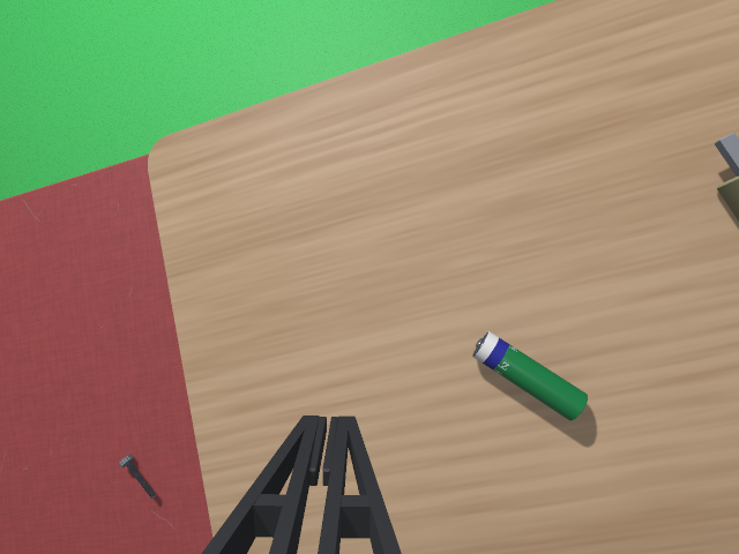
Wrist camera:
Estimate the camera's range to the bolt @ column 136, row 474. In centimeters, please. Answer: approx. 22.7 centimeters
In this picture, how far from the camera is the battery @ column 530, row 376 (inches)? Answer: approx. 7.2 inches
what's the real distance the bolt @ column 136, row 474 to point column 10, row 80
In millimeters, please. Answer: approx. 1430 millimeters
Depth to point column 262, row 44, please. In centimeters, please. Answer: approx. 101.6 centimeters
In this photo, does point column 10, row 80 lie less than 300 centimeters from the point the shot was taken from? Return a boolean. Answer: true
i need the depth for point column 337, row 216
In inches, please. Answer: approx. 8.7 inches
